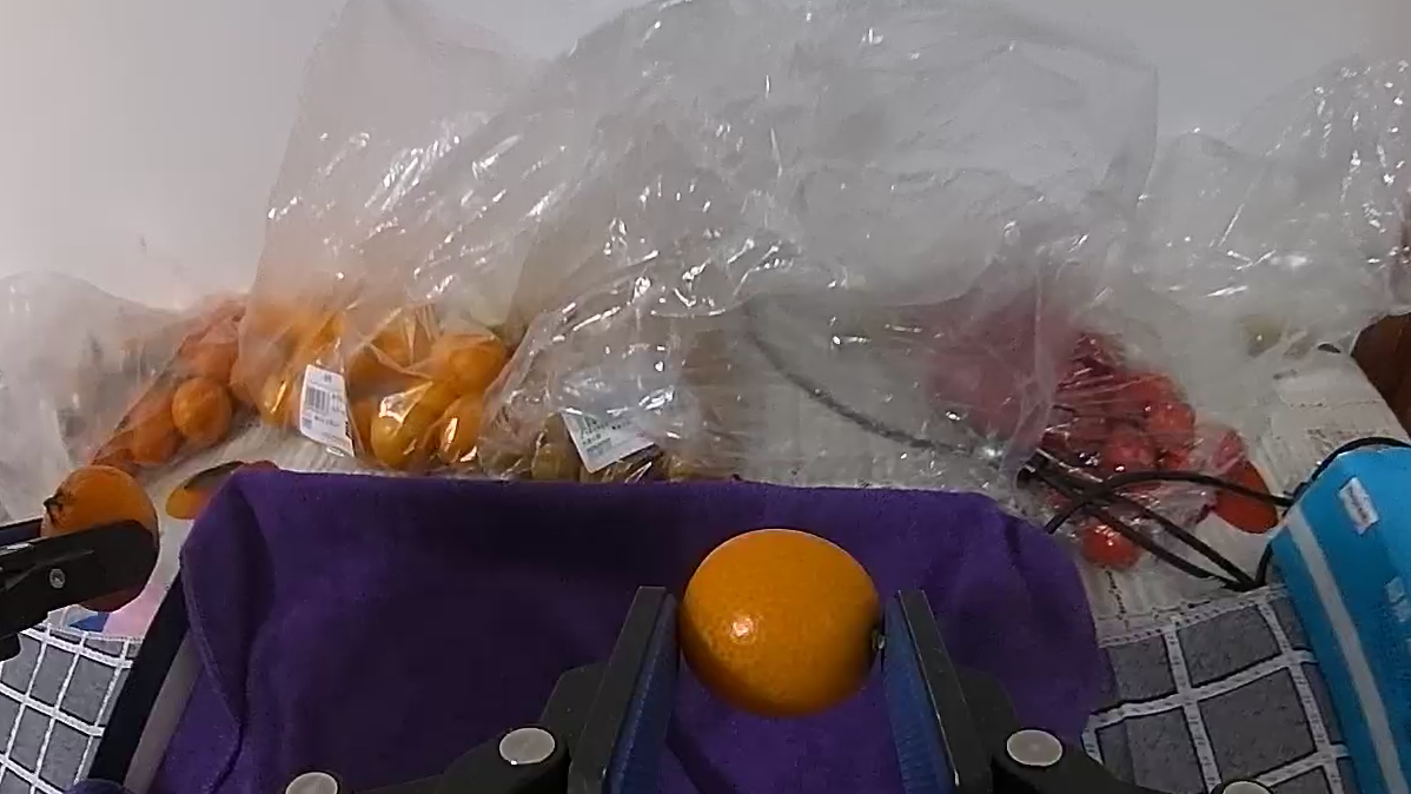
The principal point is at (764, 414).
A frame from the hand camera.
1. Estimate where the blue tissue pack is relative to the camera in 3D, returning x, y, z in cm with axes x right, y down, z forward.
(19.3, 4.6, 17.3)
